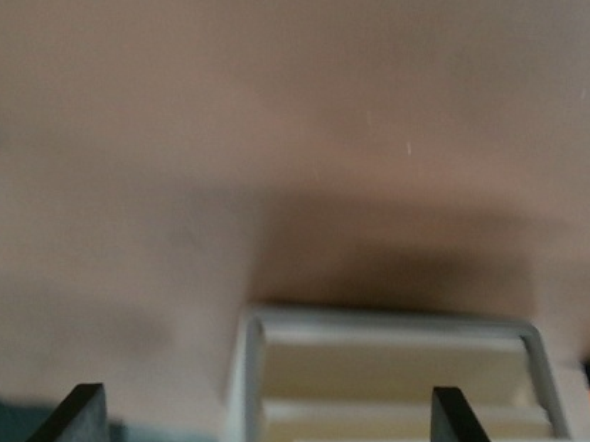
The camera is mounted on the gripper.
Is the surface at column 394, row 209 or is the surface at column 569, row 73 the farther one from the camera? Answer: surface at column 394, row 209
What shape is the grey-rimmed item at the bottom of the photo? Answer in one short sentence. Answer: It looks rectangular with rounded corners.
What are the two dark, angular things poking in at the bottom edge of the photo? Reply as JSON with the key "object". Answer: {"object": "gripper fingers"}
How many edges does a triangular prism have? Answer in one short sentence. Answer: A triangular prism has nine edges.
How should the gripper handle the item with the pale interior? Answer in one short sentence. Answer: Move in slowly and hold it gently by its rim, keeping it level.
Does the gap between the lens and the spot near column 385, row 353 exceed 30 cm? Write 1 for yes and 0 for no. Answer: 1
